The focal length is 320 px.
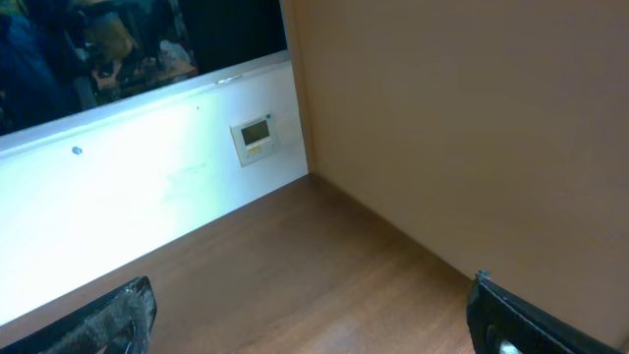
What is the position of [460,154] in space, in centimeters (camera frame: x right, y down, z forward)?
(26.7, -3.9, 57.0)

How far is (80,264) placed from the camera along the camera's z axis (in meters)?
0.785

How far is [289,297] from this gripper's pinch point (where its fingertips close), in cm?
64.9

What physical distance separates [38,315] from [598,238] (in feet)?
3.641

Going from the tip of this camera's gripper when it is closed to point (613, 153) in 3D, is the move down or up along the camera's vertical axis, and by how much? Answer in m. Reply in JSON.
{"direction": "up", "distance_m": 0.062}

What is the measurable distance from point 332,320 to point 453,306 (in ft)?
0.796

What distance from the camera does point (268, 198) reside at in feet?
3.321

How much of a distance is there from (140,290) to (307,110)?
910 millimetres

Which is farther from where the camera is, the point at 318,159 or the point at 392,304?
the point at 318,159

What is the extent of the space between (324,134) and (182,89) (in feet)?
1.321

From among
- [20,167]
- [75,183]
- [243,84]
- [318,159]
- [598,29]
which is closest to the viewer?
[598,29]

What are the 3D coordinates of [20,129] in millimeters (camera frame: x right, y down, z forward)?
(-620, -101, 673)

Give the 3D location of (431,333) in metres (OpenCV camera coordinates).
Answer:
(0.225, 0.294, 0.593)

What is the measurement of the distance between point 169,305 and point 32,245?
0.333 m

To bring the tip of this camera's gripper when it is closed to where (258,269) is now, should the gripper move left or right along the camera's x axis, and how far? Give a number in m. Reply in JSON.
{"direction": "left", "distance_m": 0.127}

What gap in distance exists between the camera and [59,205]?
710mm

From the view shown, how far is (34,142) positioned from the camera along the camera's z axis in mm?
642

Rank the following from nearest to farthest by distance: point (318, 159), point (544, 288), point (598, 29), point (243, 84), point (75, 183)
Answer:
point (598, 29) < point (544, 288) < point (75, 183) < point (243, 84) < point (318, 159)

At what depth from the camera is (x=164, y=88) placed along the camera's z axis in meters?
0.789

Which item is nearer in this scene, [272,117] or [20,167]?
[20,167]

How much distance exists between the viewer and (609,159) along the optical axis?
1.266 ft

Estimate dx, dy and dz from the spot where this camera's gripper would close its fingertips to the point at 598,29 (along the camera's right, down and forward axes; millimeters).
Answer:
(315, -196, 253)

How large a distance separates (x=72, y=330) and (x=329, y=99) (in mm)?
828

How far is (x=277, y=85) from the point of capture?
2.941ft

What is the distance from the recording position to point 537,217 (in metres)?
0.495

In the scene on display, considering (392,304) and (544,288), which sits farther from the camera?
(392,304)

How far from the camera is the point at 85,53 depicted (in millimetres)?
685
